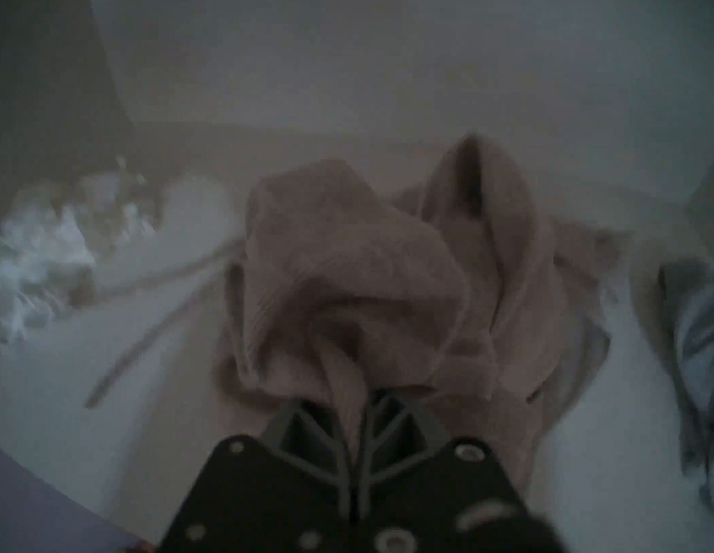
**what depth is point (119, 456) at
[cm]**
around 19.4 centimetres

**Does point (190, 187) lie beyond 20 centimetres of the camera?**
yes

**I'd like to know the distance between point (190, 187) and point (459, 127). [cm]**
around 36.5 centimetres

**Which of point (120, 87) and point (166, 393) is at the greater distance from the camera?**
point (120, 87)

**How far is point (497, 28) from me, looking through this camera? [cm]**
around 34.4 centimetres

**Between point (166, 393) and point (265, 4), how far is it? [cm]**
around 45.9 centimetres

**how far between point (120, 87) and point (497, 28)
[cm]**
around 58.8 centimetres

